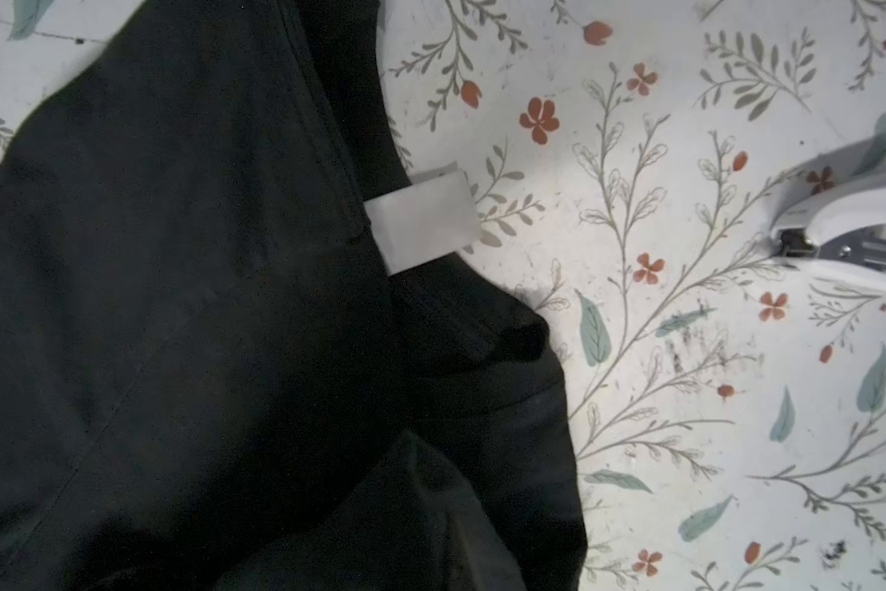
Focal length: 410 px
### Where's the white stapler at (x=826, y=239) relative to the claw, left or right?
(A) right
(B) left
(A) right

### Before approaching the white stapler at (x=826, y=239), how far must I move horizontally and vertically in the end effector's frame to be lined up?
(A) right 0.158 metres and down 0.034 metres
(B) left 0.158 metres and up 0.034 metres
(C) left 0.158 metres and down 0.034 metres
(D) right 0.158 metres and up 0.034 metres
(D) right 0.158 metres and up 0.034 metres

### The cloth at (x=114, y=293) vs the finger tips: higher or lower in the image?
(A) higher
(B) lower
(A) higher

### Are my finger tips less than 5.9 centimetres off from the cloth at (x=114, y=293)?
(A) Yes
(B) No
(B) No

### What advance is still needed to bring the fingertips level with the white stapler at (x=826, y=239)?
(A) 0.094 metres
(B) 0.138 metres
(A) 0.094 metres

